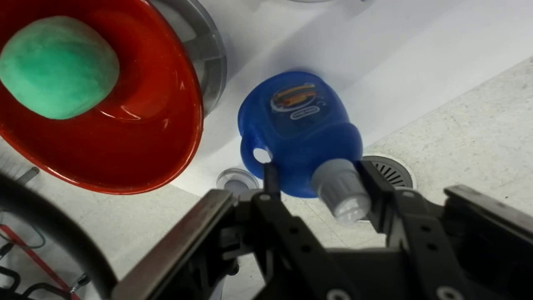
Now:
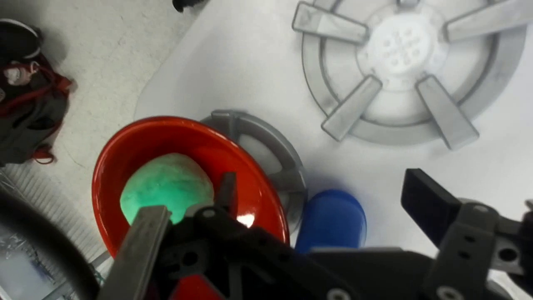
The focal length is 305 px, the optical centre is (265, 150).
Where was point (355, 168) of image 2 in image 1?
[273, 33]
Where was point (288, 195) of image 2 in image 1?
[204, 64]
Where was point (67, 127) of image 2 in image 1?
out of view
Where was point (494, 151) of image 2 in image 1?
[404, 8]
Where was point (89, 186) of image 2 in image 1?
out of view
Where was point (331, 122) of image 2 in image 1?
out of view
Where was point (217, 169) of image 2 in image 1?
[122, 39]
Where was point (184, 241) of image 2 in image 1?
on the gripper
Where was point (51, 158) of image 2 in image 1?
out of view
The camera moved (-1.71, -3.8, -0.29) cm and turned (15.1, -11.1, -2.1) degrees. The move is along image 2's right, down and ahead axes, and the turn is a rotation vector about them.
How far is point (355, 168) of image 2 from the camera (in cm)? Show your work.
Same point in image 1: (273, 33)
Lens distortion: small
Without the rotation = (273, 33) rotated by (-15.1, 11.1, 2.1) degrees = (334, 118)
Shift in y = 118 - 168 = -50 px
Pixels from centre = 118 - 150 = -32 px
Depth = (focal length * move down - pixels from centre * move ahead) / shift = (305 * (-3.8) - (-32) * (-0.29)) / (-50) = (-1159 - 9.28) / (-50) = -1168.28 / (-50) = 23.4 cm
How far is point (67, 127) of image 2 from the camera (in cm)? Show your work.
Same point in image 1: out of view, so can't triangulate
Depth by eye ~ 95.1 cm
